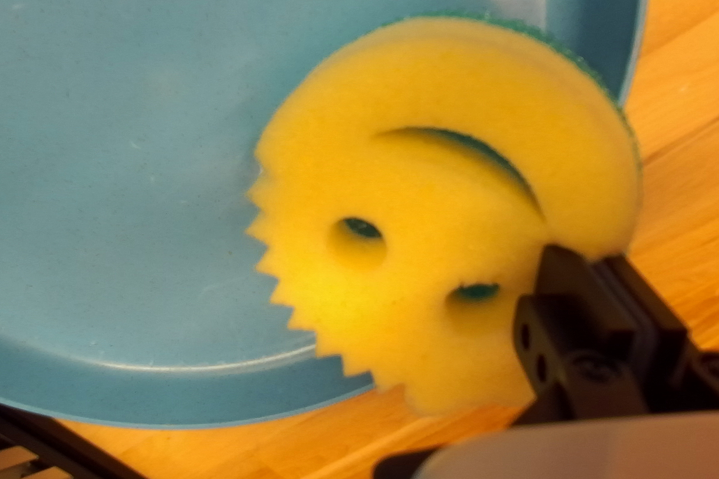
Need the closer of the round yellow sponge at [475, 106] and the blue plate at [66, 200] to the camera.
the round yellow sponge
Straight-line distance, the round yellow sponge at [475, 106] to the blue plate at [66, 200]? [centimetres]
approx. 13.1cm
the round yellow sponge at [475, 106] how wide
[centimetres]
approx. 7.1cm
